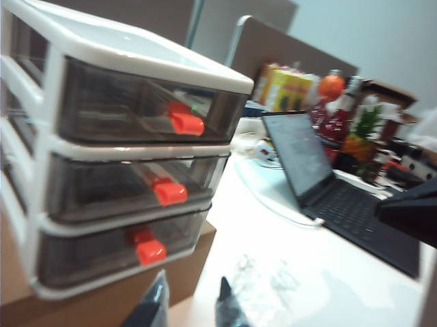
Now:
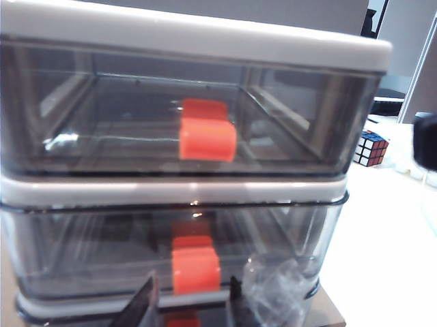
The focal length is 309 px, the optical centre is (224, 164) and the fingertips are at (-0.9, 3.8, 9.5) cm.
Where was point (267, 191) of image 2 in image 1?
[201, 150]
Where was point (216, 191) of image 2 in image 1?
[179, 150]
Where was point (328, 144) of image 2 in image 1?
[221, 126]
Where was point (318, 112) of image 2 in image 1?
[212, 109]
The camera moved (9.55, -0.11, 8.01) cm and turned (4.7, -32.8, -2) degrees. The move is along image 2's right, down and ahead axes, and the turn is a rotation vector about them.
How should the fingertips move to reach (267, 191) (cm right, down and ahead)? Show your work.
In image 1: (201, 150)
Lens distortion: small
With the camera's turn undone = (201, 150) rotated by (-4.7, 32.8, 2) degrees = (392, 179)
Disparity in x = 392 - 267 = 125 px
Pixels from centre = 392 - 224 = 168 px
Depth = (focal length × move right - pixels from centre × move ahead) / disparity = (309 × 9.55 - 168 × 8.01) / 125 = (2950.95 - 1345.68) / 125 = 1605.27 / 125 = 12.8 cm
Right of the camera = (x - centre x) × depth / focal length = (267 - 224) × 12.8 / 309 = 1.8 cm
Down from the camera = (y - centre y) × depth / focal length = (191 - 164) × 12.8 / 309 = 1.1 cm
Offset = (right, down, depth) - fingertips = (1.8, 1.1, 12.8) - (-0.9, 3.8, 9.5) = (2.7, -2.7, 3.3) cm
If I closed now, would that point be between the fingertips? no
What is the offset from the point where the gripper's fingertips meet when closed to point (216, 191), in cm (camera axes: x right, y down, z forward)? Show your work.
In image 1: (179, 150)
Lens distortion: small
With the camera's turn undone = (179, 150) rotated by (-4.7, 32.8, 2) degrees = (365, 178)
Disparity in x = 365 - 216 = 149 px
Pixels from centre = 365 - 224 = 141 px
Depth = (focal length × move right - pixels from centre × move ahead) / disparity = (309 × 9.55 - 141 × 8.01) / 149 = (2950.95 - 1129.41) / 149 = 1821.54 / 149 = 12.2 cm
Right of the camera = (x - centre x) × depth / focal length = (216 - 224) × 12.2 / 309 = -0.3 cm
Down from the camera = (y - centre y) × depth / focal length = (191 - 164) × 12.2 / 309 = 1.1 cm
Offset = (right, down, depth) - fingertips = (-0.3, 1.1, 12.2) - (-0.9, 3.8, 9.5) = (0.6, -2.7, 2.7) cm
If I closed now, would that point be between the fingertips? no
